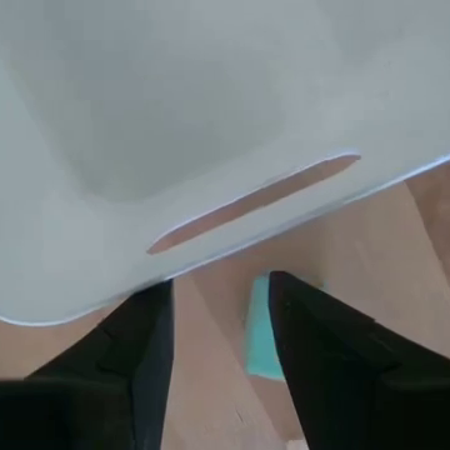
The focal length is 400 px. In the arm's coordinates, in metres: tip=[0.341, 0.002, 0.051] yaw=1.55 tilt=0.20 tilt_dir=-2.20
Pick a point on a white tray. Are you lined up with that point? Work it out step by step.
White tray: at (124, 110)
Where the gripper would land: (232, 232)
Error right in the picture ≈ -0.042 m
Error up in the picture ≈ 0.049 m
Picture right, in the arm's axes = (cos(yaw), sin(yaw)) = (cos(1.55), sin(1.55)) = (0.021, 1.000)
Picture up, in the arm's axes = (-sin(yaw), cos(yaw)) = (-1.000, 0.021)
Move = error right × picture right + error up × picture up = -0.042 × (0.021, 1.000) + 0.049 × (-1.000, 0.021) = (-0.050, -0.041) m
Target = tip + move = (0.341, 0.002) + (-0.050, -0.041) = (0.291, -0.039) m
Length of the move = √((-0.050)² + (-0.041)²) = 0.065 m
Lined up (within 0.02 m)? 0.065 ≥ 0.02, so no
